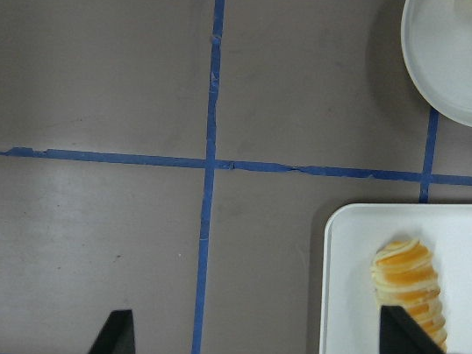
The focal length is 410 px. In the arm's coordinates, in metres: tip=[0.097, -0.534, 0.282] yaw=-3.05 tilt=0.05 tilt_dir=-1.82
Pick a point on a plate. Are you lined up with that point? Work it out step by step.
Plate: pixel (462, 235)
Going straight down, the gripper lands at: (231, 206)
Gap right in the picture: about 0.259 m
Gap up in the picture: about -0.039 m
Picture right, in the arm's axes = (cos(yaw), sin(yaw)) = (cos(-3.05), sin(-3.05)) = (-0.996, -0.091)
Picture up, in the arm's axes = (-sin(yaw), cos(yaw)) = (0.091, -0.996)
Move = gap right * picture right + gap up * picture up = 0.259 * (-0.996, -0.091) + (-0.039) * (0.091, -0.996) = (-0.262, 0.015) m
Target = tip + move = (0.097, -0.534) + (-0.262, 0.015) = (-0.165, -0.519) m
Length of the move = sqrt((-0.262)^2 + 0.015^2) = 0.262 m
Lined up (within 0.02 m)? 0.262 >= 0.02, so no
